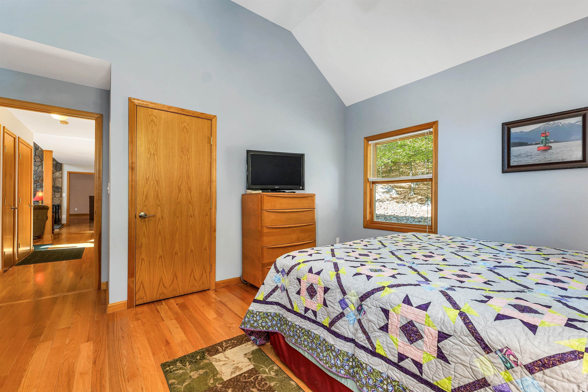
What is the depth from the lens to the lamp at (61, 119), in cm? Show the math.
Edges: (51, 115), (67, 118)
Physical size across the line of sight ≈ 26.5 cm
Apparent size = sqrt((67 - 51)^2 + (118 - 115)^2) = 16 px
Focal length ≈ 230 px
Depth = focal length * physical size / apparent size = 230 * 26.5 / 16 = 380.9 cm
